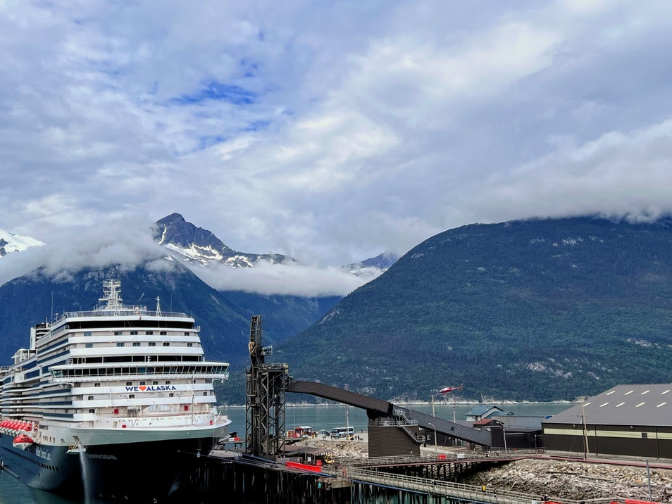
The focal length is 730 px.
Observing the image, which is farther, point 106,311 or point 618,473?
point 106,311

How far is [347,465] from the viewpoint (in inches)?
2817

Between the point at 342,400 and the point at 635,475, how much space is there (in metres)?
31.3

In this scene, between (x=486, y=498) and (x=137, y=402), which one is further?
(x=137, y=402)

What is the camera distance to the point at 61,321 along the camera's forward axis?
76513 millimetres

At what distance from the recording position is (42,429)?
7715 centimetres

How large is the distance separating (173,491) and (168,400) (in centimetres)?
882

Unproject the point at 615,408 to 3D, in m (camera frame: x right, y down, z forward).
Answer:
(28.75, 16.15, 74.59)

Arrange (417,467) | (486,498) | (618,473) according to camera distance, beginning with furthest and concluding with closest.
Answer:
(417,467), (618,473), (486,498)

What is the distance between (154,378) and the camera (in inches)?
2693

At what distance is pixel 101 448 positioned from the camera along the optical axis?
63.7 m

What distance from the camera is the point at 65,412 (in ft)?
229

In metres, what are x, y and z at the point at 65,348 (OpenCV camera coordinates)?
(-26.71, 9.57, 72.37)

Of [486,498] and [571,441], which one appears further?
[571,441]

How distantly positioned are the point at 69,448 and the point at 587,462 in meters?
47.2

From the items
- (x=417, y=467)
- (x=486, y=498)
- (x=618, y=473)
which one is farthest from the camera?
(x=417, y=467)

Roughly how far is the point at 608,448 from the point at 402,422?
2091cm

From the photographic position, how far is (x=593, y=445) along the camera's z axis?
71.9 m

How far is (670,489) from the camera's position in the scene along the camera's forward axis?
54.8 m

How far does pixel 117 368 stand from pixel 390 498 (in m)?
27.8

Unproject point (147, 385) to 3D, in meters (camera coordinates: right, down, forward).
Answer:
(-17.42, 12.35, 67.73)

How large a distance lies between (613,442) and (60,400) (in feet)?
175

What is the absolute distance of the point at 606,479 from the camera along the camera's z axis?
60779 millimetres
